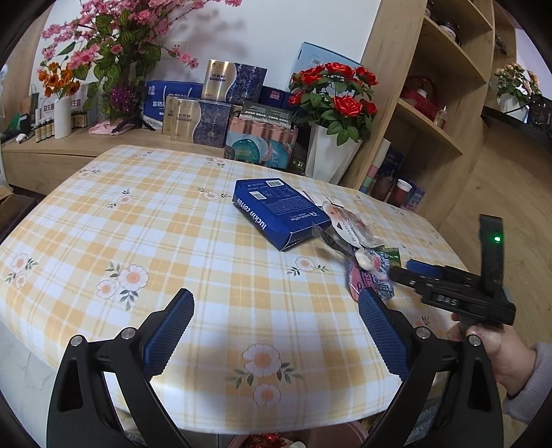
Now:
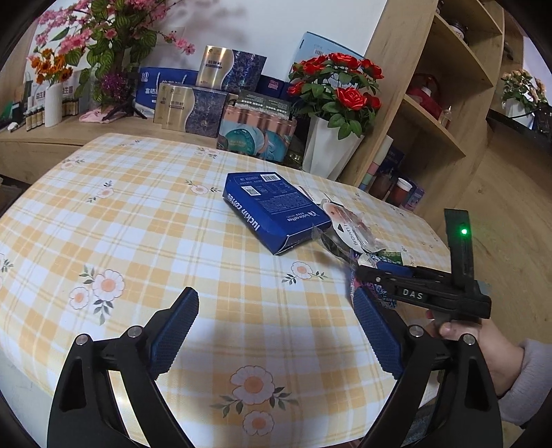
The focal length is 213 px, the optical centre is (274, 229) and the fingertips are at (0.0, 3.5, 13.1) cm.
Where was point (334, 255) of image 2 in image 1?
[334, 250]
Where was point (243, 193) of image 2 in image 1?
[250, 197]
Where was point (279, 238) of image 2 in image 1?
[284, 235]
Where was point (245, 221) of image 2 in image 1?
[253, 222]
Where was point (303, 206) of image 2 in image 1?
[304, 207]
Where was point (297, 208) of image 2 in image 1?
[299, 209]
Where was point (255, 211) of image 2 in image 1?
[262, 212]
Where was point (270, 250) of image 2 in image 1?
[276, 246]
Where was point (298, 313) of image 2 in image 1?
[301, 300]
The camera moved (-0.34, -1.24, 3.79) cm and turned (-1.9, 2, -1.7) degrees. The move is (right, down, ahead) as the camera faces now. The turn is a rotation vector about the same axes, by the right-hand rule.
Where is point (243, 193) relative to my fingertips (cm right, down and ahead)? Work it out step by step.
Match in image 1: (250, 197)
Lens distortion: small
Without the rotation = (250, 197) rotated by (1.9, -2, 1.7) degrees = (243, 189)
Parallax in y = 189 - 193 = -4 px, too small to triangulate
Depth by eye ~ 30.7 cm
Right of the camera = (x - centre x) * depth / focal length = (243 - 274) * 30.7 / 213 = -4.5 cm
Down from the camera = (y - centre y) * depth / focal length = (193 - 229) * 30.7 / 213 = -5.2 cm
From the fingertips = (right, down, depth) - fingertips = (-4.5, -5.2, 30.7) - (0.0, 3.5, 13.1) = (-4.5, -8.7, 17.6) cm
Would closing now pinch that exact spot? no
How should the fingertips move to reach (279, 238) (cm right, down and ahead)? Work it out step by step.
Match in image 1: (284, 235)
Lens distortion: small
Without the rotation = (284, 235) rotated by (1.9, -2, 1.7) degrees = (276, 228)
Parallax in y = 228 - 238 = -10 px
Pixels from centre = 228 - 229 = -1 px
Depth = (focal length * move down - pixels from centre * move ahead) / parallax = (213 * (-1.24) - (-1) * 3.79) / (-10) = (-264.12 - (-3.79)) / (-10) = -260.33 / (-10) = 26.0 cm
Right of the camera = (x - centre x) * depth / focal length = (279 - 274) * 26.0 / 213 = 0.6 cm
Down from the camera = (y - centre y) * depth / focal length = (238 - 229) * 26.0 / 213 = 1.1 cm
From the fingertips = (right, down, depth) - fingertips = (0.6, 1.1, 26.0) - (0.0, 3.5, 13.1) = (0.6, -2.4, 12.9) cm
Would closing now pinch that exact spot? no
